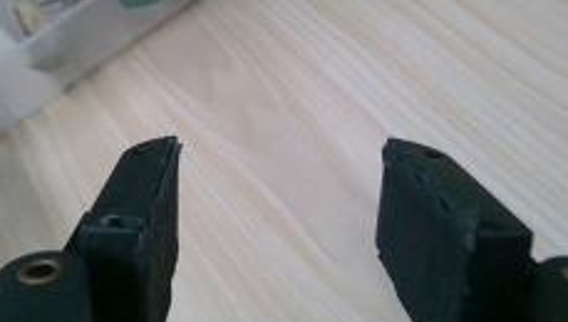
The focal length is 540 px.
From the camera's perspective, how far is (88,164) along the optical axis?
28.2cm

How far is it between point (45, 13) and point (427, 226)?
0.264 meters

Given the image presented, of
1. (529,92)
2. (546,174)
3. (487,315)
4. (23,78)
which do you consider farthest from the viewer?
(23,78)

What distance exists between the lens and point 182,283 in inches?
9.43

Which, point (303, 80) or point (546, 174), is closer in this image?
point (546, 174)

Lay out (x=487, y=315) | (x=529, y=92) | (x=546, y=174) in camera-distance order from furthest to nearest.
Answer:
(x=529, y=92), (x=546, y=174), (x=487, y=315)

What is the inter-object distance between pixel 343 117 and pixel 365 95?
1.6 centimetres

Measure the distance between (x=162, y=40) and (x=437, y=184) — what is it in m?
0.262

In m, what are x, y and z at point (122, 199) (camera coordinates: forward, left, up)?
(0.077, 0.024, -0.006)

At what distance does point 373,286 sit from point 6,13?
0.312 meters

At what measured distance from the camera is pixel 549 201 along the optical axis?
0.747 ft

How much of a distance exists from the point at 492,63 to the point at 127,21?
194mm

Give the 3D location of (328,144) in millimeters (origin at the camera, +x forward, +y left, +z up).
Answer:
(260, -21, 8)

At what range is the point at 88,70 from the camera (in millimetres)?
310

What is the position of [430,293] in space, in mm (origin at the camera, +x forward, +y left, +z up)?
(85, -22, -20)

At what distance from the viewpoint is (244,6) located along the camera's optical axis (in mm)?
319

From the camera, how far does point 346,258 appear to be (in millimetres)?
232

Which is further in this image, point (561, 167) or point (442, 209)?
point (561, 167)

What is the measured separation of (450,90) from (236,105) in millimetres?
105

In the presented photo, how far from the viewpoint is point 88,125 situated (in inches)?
11.65

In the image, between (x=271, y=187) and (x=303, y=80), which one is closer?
(x=271, y=187)

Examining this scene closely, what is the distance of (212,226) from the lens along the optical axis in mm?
251

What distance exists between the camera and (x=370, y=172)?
0.249 m
